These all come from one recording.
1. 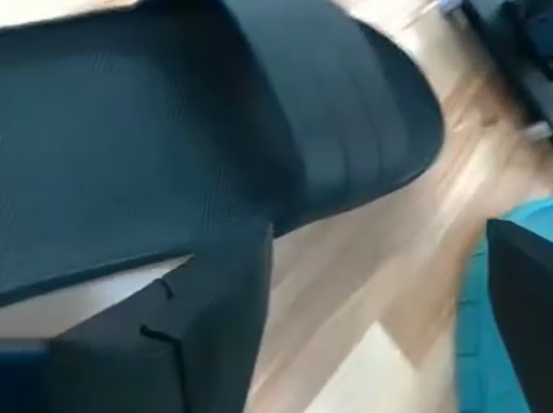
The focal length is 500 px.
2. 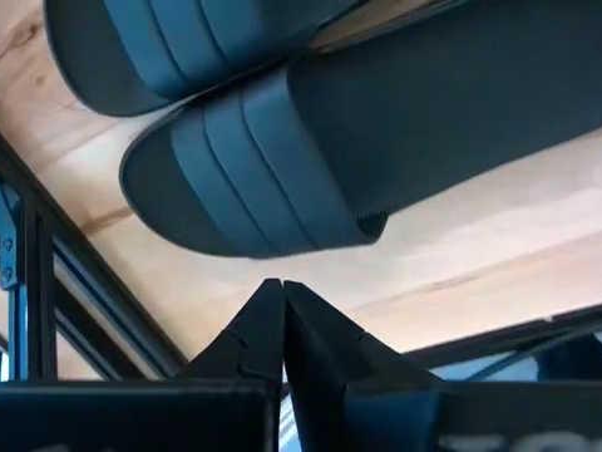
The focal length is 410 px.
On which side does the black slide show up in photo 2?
right
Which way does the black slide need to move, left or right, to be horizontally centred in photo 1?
right
